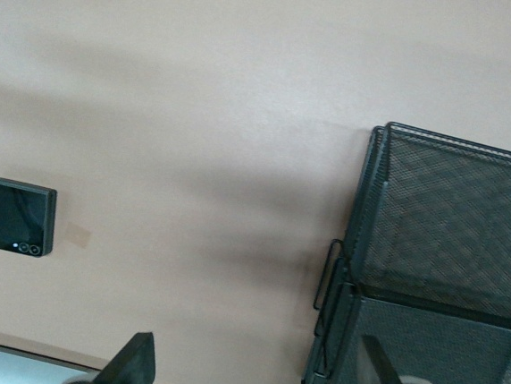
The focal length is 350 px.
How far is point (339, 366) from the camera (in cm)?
28.5
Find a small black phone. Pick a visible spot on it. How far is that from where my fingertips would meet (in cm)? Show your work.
Where the fingertips would meet: at (259, 342), depth ≈ 16.4 cm
Small black phone: at (24, 206), depth ≈ 40.3 cm
Forward = object depth − fingertip depth = 40.3 − 16.4 = 23.9 cm
Right of the fingertips ≈ -29.2 cm
Down from the fingertips ≈ -7.1 cm
Straight-line distance = √(forward² + right² + down²) = √(23.9² + (-29.2)² + (-7.1)²) = 38.4 cm
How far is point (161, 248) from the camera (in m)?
0.418
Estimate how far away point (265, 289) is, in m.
0.422
